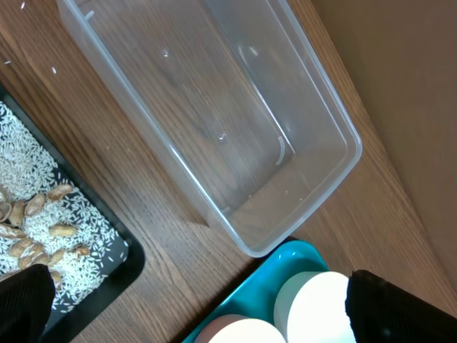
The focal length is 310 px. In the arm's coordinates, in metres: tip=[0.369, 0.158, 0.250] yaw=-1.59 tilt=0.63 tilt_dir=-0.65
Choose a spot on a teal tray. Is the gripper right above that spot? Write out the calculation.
Teal tray: pixel (293, 258)
Going straight down, the gripper lands at: (104, 212)
Offset right in the picture ≈ 0.247 m
Offset up in the picture ≈ -0.068 m
Picture right, in the arm's axes = (cos(yaw), sin(yaw)) = (cos(-1.59), sin(-1.59)) = (-0.019, -1.000)
Picture up, in the arm's axes = (-sin(yaw), cos(yaw)) = (1.000, -0.019)
Move = offset right × picture right + offset up × picture up = 0.247 × (-0.019, -1.000) + (-0.068) × (1.000, -0.019) = (-0.073, -0.246) m
Goal = tip + move = (0.369, 0.158) + (-0.073, -0.246) = (0.296, -0.088) m
Length of the move = √((-0.073)² + (-0.246)²) = 0.257 m
Lined up (within 0.02 m)? 0.257 ≥ 0.02, so no
